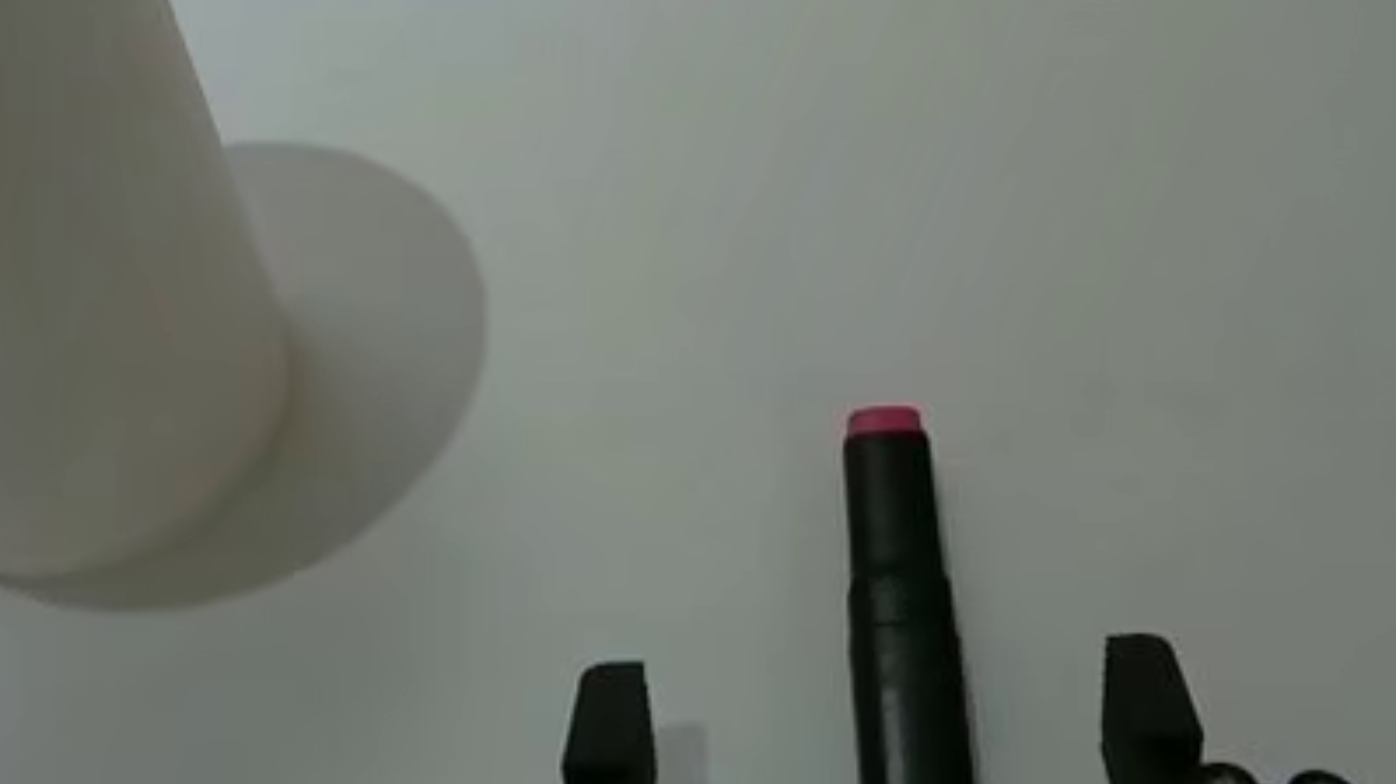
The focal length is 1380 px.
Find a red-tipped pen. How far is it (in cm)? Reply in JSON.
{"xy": [914, 768], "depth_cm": 18.8}
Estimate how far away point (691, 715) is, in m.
0.21
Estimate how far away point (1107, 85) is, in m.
0.28
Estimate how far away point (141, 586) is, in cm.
21.4
